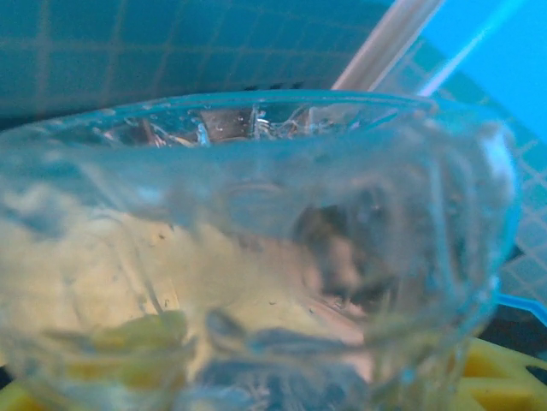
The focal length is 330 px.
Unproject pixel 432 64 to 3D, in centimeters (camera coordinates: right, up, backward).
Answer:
(20.7, 18.1, -42.7)

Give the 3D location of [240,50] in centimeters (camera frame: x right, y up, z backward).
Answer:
(-2.7, 12.8, -27.5)

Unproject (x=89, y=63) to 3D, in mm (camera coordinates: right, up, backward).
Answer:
(-107, 82, -191)

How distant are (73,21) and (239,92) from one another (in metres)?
0.170

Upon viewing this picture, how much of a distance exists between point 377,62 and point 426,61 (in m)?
0.062

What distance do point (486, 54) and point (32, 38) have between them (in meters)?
0.450

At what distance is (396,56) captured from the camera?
0.447m

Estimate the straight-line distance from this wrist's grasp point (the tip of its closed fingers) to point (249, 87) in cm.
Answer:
28.3

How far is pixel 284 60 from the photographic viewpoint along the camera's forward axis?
33.4 cm

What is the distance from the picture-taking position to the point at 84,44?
0.590 ft

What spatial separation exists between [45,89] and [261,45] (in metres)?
0.175

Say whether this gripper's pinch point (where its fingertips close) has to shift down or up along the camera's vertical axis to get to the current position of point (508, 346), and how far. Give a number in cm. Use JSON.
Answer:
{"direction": "down", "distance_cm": 17.6}

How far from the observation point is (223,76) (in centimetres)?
28.7

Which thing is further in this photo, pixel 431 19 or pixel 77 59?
pixel 431 19

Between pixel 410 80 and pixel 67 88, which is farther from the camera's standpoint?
pixel 410 80

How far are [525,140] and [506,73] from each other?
3.30 inches

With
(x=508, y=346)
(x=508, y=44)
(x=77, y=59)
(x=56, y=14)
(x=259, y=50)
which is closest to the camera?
(x=56, y=14)

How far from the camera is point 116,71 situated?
207mm

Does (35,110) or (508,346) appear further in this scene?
(508,346)

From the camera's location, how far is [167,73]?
239 mm

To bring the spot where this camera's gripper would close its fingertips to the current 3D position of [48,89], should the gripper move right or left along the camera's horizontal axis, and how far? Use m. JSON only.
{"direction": "left", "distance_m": 0.128}

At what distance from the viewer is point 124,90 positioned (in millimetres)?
224

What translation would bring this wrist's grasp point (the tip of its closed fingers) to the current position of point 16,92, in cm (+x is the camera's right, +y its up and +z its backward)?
(-13.8, 9.4, -8.2)

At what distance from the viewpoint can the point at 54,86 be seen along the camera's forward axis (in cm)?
18.7

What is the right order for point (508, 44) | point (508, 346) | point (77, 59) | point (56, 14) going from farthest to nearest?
point (508, 346) > point (508, 44) > point (77, 59) > point (56, 14)

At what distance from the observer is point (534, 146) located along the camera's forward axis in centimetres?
39.6

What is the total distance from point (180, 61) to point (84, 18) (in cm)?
7.6
